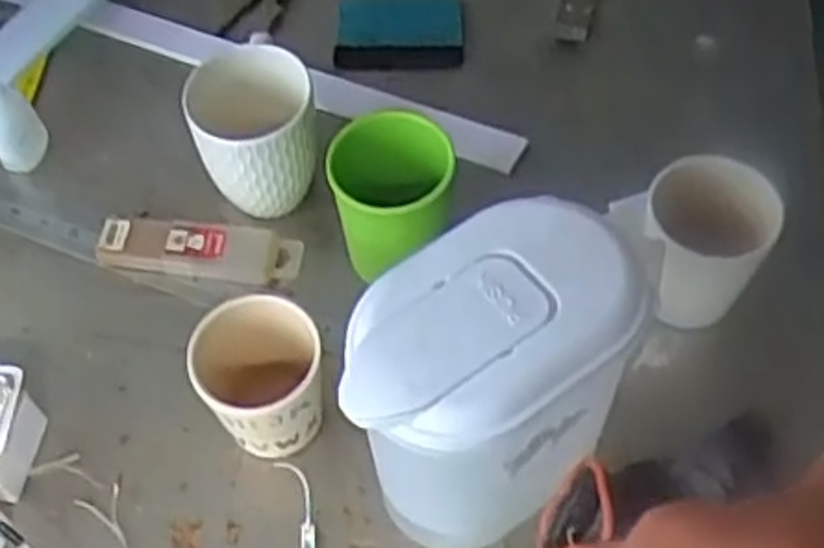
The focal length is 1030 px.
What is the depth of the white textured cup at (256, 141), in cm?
66.2
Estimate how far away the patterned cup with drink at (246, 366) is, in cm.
60.5
